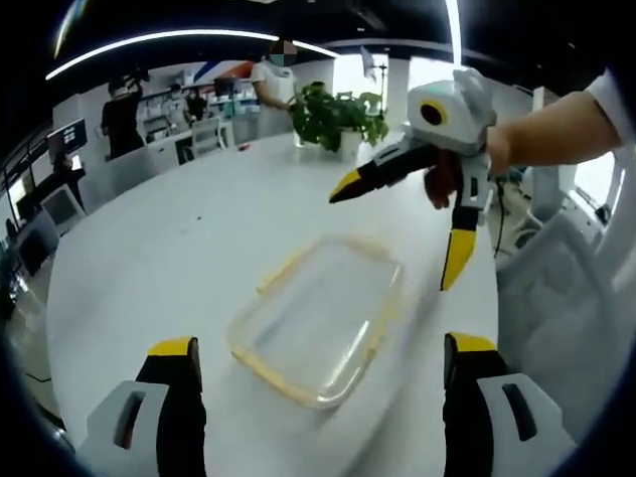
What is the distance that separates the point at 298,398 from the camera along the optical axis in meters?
0.16

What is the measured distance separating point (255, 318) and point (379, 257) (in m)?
0.21

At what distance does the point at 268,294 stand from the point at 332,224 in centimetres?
19.3

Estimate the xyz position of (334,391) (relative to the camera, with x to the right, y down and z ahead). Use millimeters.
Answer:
(15, 151, 170)

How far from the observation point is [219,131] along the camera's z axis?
242.1cm

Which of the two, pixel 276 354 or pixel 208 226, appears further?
pixel 208 226

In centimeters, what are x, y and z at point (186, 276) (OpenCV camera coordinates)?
(-20.8, 5.9, 28.9)

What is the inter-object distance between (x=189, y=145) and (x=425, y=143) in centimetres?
289.2

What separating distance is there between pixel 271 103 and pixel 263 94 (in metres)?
0.12

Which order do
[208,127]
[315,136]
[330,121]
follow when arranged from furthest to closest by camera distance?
[208,127] → [315,136] → [330,121]

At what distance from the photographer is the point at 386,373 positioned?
18.3 cm

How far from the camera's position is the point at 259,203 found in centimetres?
47.6

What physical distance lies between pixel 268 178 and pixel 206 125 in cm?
247.0

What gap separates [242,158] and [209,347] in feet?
2.62

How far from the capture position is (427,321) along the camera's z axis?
232mm

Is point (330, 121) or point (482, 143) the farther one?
point (330, 121)

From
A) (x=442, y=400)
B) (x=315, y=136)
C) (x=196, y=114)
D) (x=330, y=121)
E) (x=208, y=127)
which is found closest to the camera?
(x=442, y=400)

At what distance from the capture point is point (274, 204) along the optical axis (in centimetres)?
47.0

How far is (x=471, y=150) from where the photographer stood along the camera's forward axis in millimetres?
150

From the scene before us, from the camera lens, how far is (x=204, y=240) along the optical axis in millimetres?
363

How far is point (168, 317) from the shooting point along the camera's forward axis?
22.4 centimetres

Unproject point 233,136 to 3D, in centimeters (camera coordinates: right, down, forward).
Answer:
(-115.4, -139.1, 252.3)
